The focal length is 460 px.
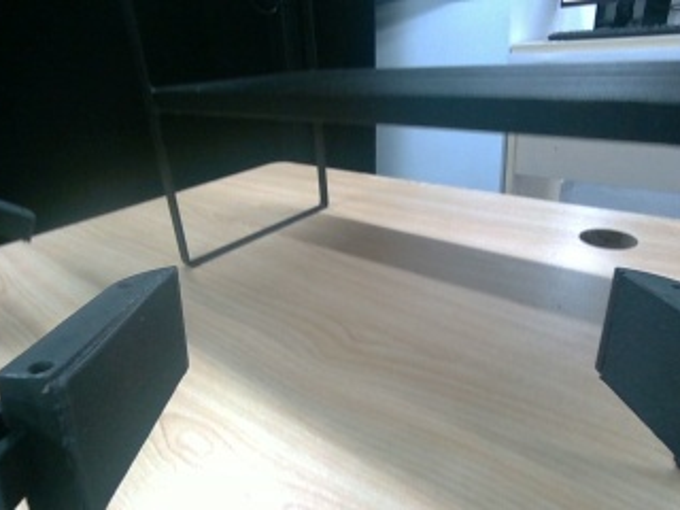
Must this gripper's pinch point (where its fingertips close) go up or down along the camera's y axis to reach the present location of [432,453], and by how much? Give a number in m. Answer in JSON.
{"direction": "down", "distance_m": 0.084}

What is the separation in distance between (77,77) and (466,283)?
1233mm

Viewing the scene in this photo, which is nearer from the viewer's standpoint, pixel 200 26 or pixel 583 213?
pixel 583 213

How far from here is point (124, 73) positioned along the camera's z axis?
1270 mm

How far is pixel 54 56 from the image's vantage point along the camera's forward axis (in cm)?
114.3

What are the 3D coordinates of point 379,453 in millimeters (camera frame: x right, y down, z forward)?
(18, 91, 211)

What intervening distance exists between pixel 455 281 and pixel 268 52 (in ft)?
4.750

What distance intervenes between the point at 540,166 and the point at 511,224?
1079 mm

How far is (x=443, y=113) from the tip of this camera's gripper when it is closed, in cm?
11.9

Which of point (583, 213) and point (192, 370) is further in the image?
point (583, 213)

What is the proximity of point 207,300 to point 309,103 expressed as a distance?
17.8 centimetres

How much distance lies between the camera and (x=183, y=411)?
0.249 m

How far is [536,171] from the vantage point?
1410mm

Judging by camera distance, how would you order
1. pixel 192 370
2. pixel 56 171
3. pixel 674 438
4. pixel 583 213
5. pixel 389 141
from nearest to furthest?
1. pixel 674 438
2. pixel 192 370
3. pixel 583 213
4. pixel 56 171
5. pixel 389 141

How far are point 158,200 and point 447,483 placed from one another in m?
0.538

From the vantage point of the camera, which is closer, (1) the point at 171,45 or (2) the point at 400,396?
(2) the point at 400,396

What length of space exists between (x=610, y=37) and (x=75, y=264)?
1557 mm

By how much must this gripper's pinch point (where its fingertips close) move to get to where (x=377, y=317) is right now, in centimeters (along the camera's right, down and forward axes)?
(1.5, 3.7, 20.6)

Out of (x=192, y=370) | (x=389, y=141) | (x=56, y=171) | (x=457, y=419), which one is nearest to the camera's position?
(x=457, y=419)

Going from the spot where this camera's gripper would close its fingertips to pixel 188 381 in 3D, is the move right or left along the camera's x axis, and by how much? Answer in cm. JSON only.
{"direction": "left", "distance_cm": 10.0}

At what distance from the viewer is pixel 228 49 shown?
1.477 meters

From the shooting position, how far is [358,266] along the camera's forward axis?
1.286 feet

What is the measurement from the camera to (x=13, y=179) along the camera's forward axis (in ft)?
3.699

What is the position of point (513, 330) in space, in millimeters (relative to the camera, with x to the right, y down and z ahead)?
(110, 48, 292)

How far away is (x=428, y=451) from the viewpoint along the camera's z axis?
0.210 meters

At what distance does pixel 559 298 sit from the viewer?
0.322 m

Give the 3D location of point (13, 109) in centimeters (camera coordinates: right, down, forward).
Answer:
(-77.1, -34.5, 110.2)
